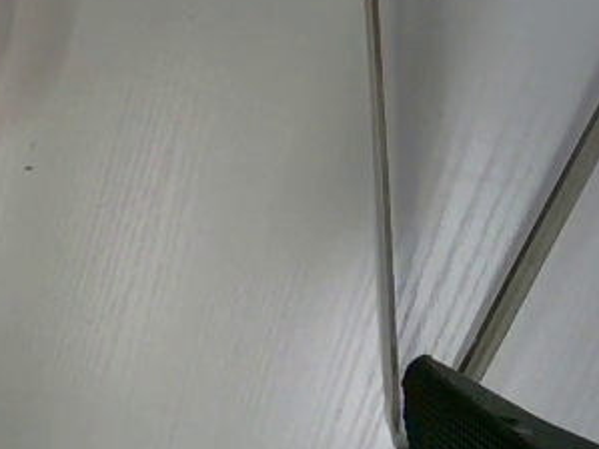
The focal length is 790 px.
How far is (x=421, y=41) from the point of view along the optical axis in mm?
291

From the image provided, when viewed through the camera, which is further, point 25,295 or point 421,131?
point 25,295

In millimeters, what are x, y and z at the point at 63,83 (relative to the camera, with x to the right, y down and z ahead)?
(-93, -56, 303)

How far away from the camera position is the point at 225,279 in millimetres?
312

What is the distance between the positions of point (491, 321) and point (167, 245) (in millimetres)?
127

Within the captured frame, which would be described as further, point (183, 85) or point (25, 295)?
point (25, 295)

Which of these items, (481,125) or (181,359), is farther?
(181,359)

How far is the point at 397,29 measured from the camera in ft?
0.95

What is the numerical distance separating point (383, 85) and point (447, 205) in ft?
0.16

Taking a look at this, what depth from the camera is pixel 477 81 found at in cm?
29.2

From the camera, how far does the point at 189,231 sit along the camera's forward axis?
1.015 feet

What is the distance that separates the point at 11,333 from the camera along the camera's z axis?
0.32 m

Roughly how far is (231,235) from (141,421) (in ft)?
0.30

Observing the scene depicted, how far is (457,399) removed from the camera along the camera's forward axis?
0.13m

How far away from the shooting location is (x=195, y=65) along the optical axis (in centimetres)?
29.8

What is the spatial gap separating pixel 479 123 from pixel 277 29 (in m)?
0.08

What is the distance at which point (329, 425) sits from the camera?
319 millimetres

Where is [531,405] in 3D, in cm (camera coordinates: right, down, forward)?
(8.7, 6.9, 31.1)

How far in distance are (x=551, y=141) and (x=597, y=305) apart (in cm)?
6.3

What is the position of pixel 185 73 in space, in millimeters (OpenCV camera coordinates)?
(-44, -57, 299)

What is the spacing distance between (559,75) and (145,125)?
5.91 inches
